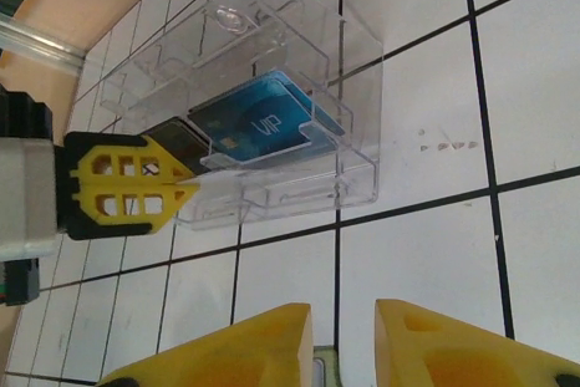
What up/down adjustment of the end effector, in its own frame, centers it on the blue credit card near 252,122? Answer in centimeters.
Down by 4.3 centimeters
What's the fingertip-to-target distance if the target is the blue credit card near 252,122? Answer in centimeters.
Around 20.3 centimeters
